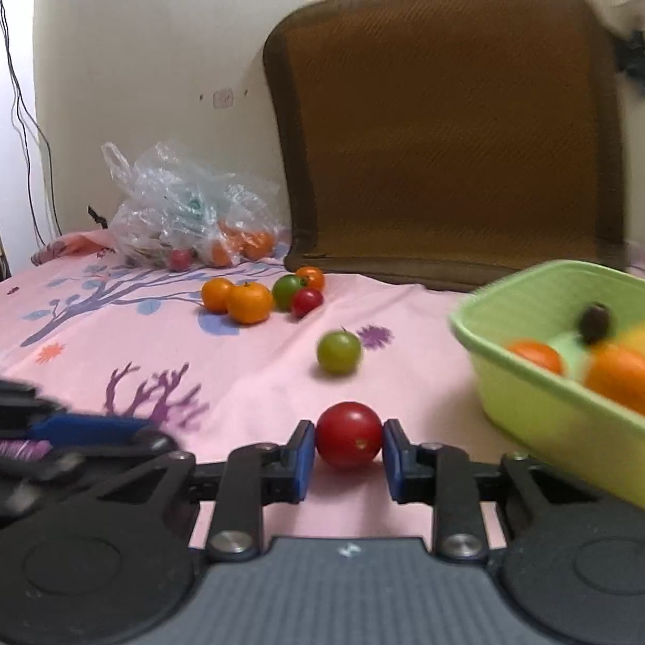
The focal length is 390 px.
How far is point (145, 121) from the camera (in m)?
0.490
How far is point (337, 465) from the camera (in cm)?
13.7
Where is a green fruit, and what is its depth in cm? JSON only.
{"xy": [339, 349], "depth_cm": 22.7}
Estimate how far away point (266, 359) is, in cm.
25.0
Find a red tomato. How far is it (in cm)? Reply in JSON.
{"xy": [348, 430], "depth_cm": 13.2}
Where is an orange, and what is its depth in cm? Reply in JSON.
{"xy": [249, 302], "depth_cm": 29.4}
